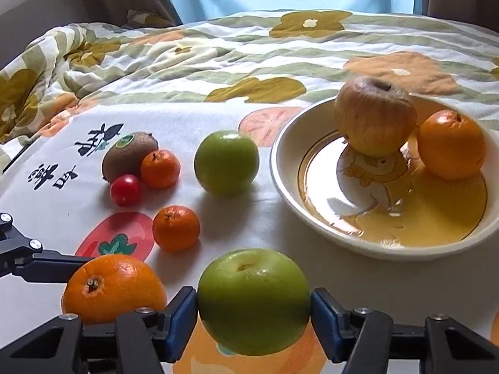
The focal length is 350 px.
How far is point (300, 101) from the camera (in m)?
0.702
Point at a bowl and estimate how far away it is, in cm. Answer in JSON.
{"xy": [312, 124], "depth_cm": 31.1}
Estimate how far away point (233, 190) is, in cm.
28.2
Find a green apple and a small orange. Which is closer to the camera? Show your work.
Green apple: at (252, 295), depth ≈ 12.6 cm
Small orange: at (109, 286), depth ≈ 15.6 cm
Depths: 12.6 < 15.6
Answer: green apple
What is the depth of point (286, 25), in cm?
109.9
